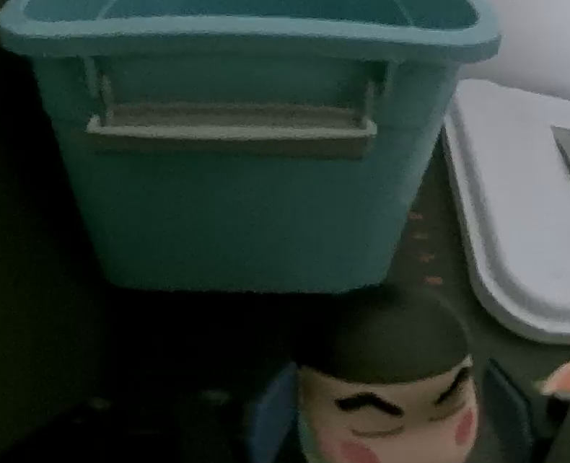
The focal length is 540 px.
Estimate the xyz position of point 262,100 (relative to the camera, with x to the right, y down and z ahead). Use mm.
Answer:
(-8, -45, 179)

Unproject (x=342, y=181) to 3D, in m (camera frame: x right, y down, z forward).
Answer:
(0.023, -0.020, 0.211)

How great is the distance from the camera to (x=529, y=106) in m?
0.406

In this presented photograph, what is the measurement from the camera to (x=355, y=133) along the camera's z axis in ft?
0.508

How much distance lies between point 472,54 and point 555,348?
175 millimetres

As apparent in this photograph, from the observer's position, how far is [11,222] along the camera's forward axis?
0.635ft

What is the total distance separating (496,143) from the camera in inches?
14.00

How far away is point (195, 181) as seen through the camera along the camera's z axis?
8.13 inches

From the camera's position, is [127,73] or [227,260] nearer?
[127,73]

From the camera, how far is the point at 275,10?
1.289ft

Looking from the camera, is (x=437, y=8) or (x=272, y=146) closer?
(x=272, y=146)

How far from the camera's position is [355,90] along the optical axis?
176 mm

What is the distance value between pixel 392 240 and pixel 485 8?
11.7cm

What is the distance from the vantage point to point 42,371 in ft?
0.654

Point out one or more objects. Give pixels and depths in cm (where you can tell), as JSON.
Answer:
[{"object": "teal bin", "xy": [250, 96], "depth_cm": 17.8}, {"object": "doll", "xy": [387, 413]}]

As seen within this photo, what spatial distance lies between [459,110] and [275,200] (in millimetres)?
234

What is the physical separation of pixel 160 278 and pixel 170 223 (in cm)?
4.1

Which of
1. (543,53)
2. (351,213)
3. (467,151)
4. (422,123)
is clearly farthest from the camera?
(543,53)
